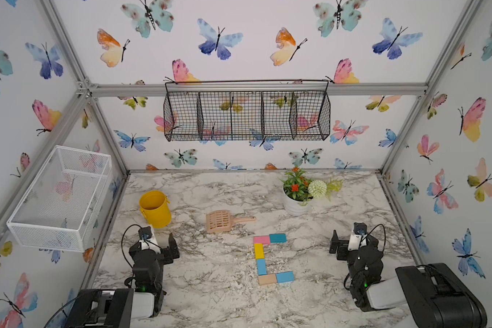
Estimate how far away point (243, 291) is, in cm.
89.0
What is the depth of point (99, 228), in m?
1.09
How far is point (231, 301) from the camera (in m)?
0.87
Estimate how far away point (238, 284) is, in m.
0.91
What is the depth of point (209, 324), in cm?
83.0
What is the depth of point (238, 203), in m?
1.12
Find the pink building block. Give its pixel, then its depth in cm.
(264, 240), 100.6 cm
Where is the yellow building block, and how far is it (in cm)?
(259, 252), 97.2 cm
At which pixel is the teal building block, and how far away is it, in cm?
(274, 238), 101.0 cm
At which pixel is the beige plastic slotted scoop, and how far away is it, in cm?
(218, 221), 105.0 cm
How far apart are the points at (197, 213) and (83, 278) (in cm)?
46.0
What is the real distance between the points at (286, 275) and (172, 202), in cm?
54.6
